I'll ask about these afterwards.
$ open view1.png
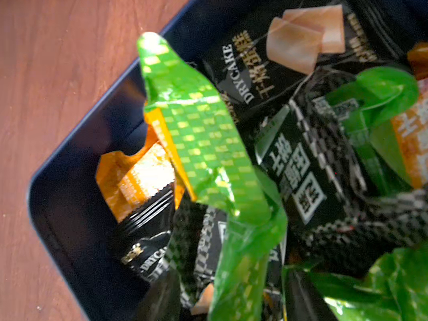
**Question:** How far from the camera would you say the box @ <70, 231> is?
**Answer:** 14.8 cm

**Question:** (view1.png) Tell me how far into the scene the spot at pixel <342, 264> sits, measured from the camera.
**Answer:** 10.7 cm

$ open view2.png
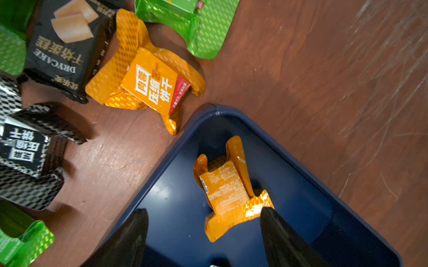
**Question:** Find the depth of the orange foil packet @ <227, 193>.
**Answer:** 13.1 cm

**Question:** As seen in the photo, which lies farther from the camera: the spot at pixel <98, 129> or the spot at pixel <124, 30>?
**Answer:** the spot at pixel <98, 129>

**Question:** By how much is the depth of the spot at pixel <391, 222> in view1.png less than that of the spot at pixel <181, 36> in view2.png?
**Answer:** 4.1 cm

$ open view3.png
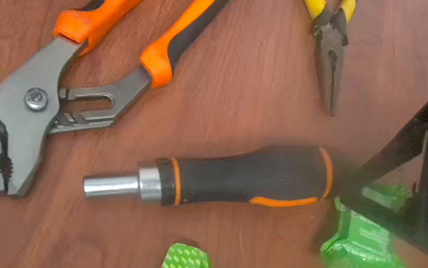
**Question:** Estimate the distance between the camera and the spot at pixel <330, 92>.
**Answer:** 26.2 cm

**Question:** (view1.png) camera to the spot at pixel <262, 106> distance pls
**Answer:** 11.1 cm

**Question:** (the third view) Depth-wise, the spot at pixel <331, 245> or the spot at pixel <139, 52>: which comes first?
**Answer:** the spot at pixel <331, 245>

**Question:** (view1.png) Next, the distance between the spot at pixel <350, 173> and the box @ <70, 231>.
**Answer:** 13.6 cm

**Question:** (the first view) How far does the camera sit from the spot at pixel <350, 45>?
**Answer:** 9.5 cm

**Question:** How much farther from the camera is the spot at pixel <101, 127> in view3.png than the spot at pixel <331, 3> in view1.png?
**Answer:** 11.1 cm

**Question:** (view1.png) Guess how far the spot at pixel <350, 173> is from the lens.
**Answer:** 8.6 cm

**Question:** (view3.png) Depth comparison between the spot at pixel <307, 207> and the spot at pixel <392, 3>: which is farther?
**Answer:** the spot at pixel <392, 3>

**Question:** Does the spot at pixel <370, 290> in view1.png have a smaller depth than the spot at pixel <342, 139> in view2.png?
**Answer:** yes

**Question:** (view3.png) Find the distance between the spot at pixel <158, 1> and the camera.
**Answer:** 25.6 cm

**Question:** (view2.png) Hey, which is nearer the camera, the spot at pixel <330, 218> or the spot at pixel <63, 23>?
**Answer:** the spot at pixel <63, 23>

